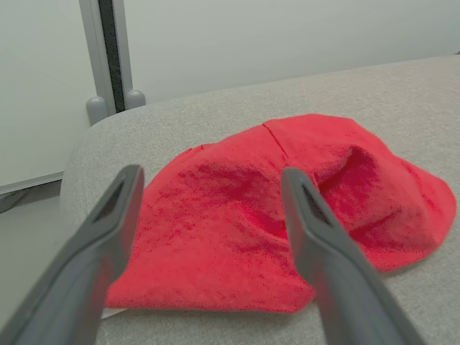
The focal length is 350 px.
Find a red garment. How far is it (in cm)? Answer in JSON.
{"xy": [261, 220], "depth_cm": 20.6}
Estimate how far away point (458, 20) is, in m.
1.003
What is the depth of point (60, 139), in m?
0.723
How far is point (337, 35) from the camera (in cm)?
85.9
